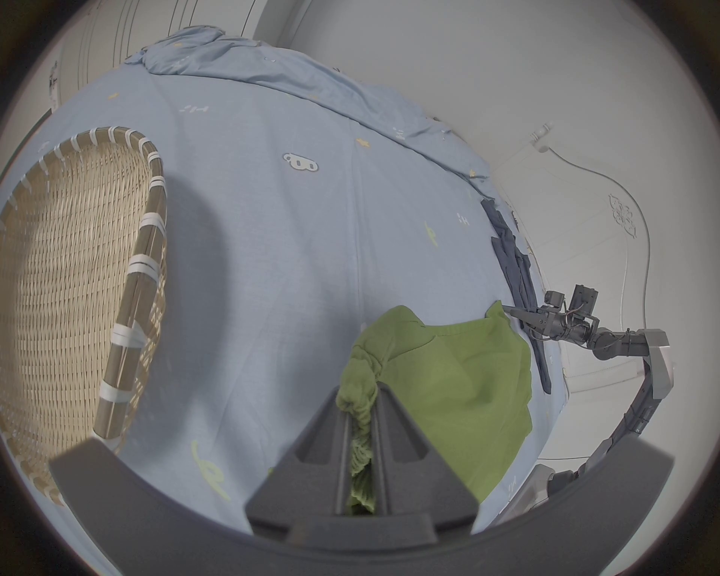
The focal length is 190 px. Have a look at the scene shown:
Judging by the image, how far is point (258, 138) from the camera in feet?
0.70

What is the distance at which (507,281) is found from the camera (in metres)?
0.47

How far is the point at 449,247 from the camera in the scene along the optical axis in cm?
34.7

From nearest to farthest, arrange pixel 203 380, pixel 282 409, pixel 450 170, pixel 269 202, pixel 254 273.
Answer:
pixel 203 380 < pixel 282 409 < pixel 254 273 < pixel 269 202 < pixel 450 170

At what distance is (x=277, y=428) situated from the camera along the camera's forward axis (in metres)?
0.12

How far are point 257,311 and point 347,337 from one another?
0.08 metres

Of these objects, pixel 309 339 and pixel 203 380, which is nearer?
pixel 203 380

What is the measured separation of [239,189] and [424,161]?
50.9cm

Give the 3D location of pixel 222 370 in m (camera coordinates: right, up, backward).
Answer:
(-0.102, -0.061, -0.118)

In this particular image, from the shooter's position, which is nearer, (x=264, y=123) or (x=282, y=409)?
(x=282, y=409)

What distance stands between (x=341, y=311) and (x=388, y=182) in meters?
0.27

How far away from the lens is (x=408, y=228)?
0.30 metres

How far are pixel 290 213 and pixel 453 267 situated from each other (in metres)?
0.28

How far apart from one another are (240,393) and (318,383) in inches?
2.46

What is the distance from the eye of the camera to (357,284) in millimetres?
208

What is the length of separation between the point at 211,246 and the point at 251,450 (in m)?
0.17

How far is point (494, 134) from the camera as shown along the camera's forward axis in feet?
3.38

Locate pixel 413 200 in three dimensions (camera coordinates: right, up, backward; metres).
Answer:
(0.101, 0.169, -0.347)

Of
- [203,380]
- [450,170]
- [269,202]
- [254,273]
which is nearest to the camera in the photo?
[203,380]

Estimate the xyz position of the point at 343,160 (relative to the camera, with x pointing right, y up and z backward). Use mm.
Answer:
(-28, 212, -286)

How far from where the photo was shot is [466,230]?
43.2cm

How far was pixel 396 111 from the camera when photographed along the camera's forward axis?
429 mm

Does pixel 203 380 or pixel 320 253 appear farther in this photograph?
pixel 320 253
